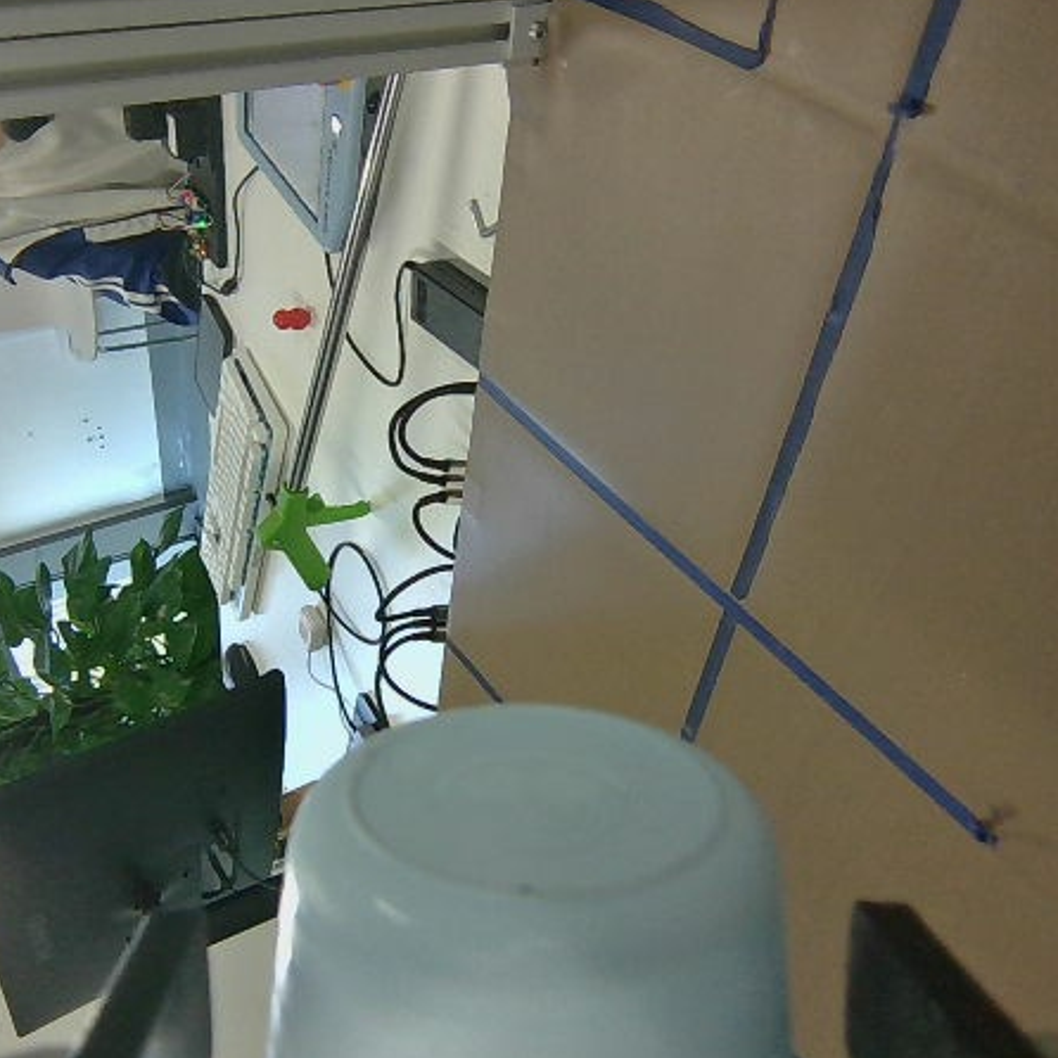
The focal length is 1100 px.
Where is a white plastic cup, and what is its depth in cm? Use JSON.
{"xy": [532, 895], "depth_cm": 12.2}
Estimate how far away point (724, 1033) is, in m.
0.124
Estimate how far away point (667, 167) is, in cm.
51.4
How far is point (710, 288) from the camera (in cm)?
51.4
